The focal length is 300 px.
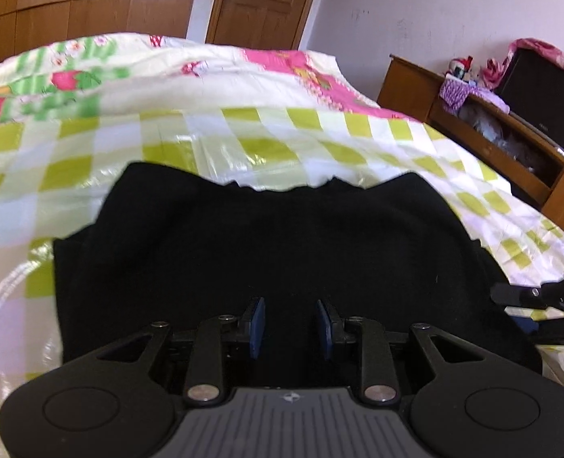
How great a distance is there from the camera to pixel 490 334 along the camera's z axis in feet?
0.549

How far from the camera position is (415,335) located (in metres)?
0.085

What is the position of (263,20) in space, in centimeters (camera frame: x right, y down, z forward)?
(-18.0, -185.1, 221.0)

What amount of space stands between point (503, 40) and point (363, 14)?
1.185 metres

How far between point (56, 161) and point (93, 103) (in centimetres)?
12.4

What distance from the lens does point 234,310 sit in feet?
0.535

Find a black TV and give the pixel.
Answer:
(551,103)

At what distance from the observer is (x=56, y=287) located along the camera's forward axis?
0.509 feet

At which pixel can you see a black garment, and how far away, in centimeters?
[273, 243], 20.6 centimeters

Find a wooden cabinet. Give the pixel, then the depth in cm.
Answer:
[489, 147], 88.0 cm

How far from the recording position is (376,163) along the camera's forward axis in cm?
39.3

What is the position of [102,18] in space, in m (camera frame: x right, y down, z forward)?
(-1.130, -1.315, 1.276)

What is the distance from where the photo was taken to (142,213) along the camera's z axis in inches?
7.17

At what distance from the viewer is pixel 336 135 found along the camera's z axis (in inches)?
17.79

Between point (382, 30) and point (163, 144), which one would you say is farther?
point (382, 30)

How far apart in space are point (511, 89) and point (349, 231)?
1428mm

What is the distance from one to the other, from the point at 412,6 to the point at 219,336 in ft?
7.362

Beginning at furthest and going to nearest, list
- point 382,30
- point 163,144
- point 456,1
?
1. point 382,30
2. point 456,1
3. point 163,144

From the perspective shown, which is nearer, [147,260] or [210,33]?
[147,260]

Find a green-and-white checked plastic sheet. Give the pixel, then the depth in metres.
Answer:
[248,147], 0.328 metres

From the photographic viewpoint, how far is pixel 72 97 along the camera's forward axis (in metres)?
0.317
